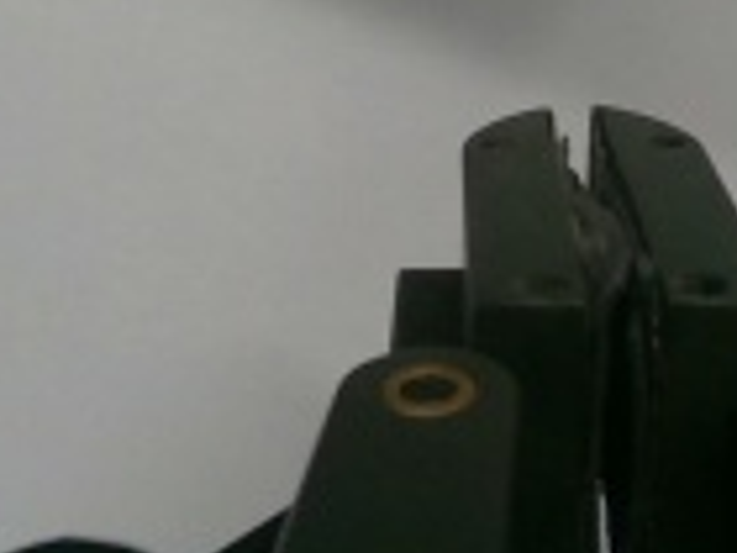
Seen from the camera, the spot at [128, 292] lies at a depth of 18cm.
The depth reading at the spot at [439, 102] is 18cm.
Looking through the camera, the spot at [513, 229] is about 9cm away.
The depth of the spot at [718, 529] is 8cm.
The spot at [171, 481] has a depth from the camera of 17cm.
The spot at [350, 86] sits 19cm from the camera.
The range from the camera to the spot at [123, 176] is 19cm.
